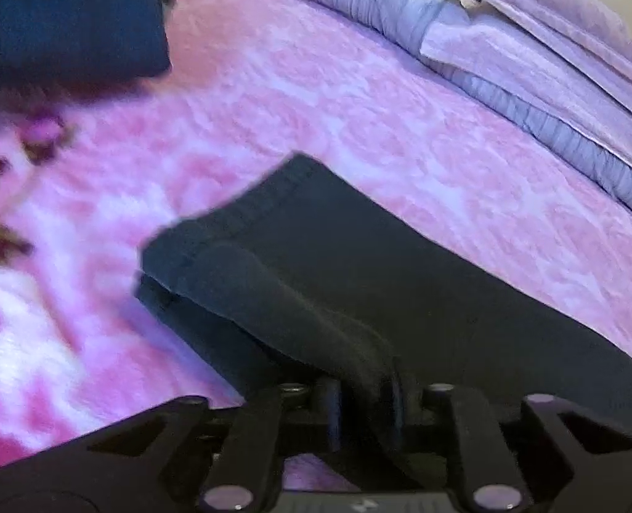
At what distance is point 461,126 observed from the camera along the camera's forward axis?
52.8cm

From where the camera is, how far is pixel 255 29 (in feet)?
1.651

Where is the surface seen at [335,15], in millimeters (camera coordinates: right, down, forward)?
(24, -414, 717)

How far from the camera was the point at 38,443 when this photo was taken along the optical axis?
113mm

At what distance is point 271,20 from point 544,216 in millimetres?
423

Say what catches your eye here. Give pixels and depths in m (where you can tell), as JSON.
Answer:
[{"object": "pink floral blanket", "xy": [315, 111], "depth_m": 0.385}, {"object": "dark pants", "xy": [376, 283]}]

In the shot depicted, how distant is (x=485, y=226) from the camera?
34.9cm

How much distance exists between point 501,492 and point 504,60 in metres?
0.693

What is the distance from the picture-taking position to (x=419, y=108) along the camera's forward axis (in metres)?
0.509

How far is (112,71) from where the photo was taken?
246mm

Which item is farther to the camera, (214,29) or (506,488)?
(214,29)

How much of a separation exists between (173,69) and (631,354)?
431 mm

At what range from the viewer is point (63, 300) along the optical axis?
6.09 inches

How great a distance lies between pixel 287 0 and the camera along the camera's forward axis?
679 mm

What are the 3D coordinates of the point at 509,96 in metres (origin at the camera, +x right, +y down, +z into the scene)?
(0.291, -0.248, 0.635)

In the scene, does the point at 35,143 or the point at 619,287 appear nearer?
the point at 35,143

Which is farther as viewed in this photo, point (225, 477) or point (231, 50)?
point (231, 50)

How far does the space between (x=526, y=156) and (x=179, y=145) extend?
0.473 m
